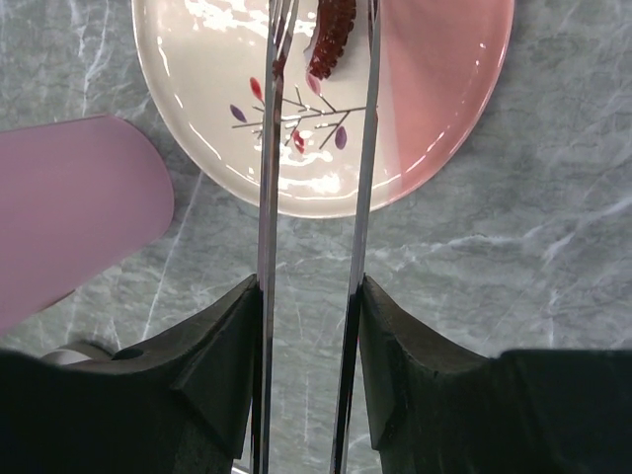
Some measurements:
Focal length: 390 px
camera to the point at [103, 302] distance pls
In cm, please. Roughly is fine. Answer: 38
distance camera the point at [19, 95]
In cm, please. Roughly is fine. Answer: 30
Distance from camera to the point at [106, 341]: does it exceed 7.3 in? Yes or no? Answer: Yes
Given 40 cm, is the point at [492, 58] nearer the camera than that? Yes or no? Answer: Yes
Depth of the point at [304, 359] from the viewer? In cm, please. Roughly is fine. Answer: 32
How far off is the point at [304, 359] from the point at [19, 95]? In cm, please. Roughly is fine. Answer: 31
